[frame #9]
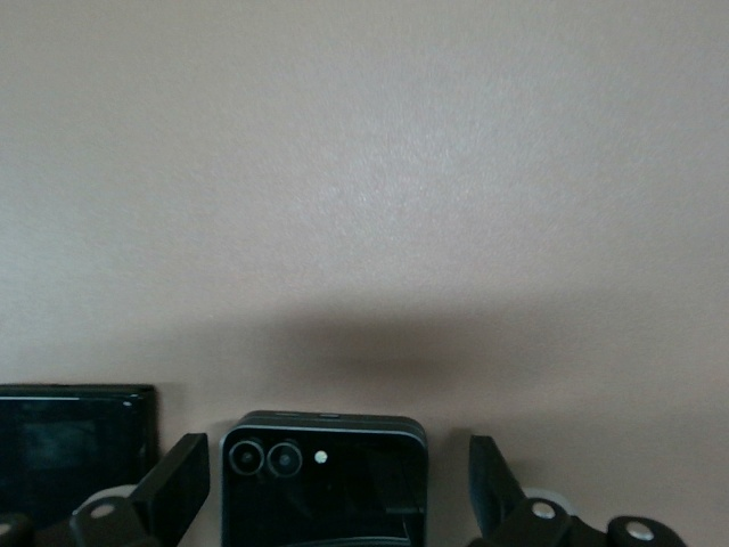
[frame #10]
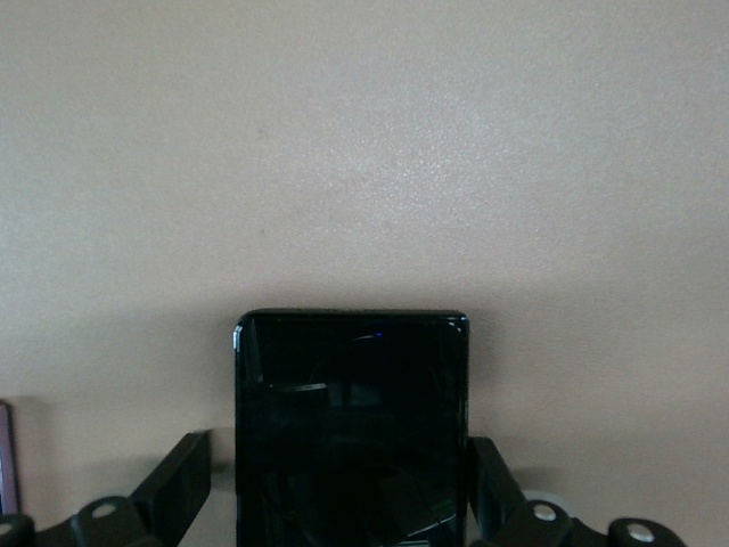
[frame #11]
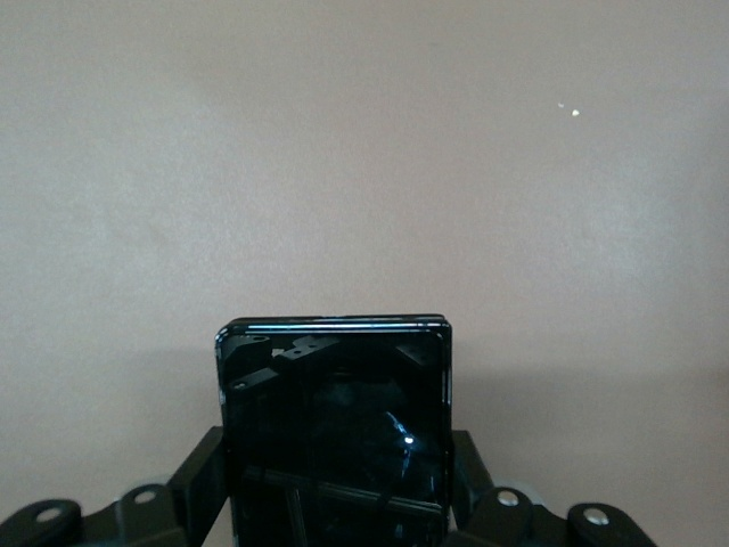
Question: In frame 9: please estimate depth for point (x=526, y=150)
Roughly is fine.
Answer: 16 cm

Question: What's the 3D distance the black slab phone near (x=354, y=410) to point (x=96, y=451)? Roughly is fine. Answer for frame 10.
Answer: 9 cm

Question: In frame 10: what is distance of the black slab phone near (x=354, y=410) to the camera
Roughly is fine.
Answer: 13 cm

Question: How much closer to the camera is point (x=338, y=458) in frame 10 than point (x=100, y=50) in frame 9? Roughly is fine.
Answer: 3 cm

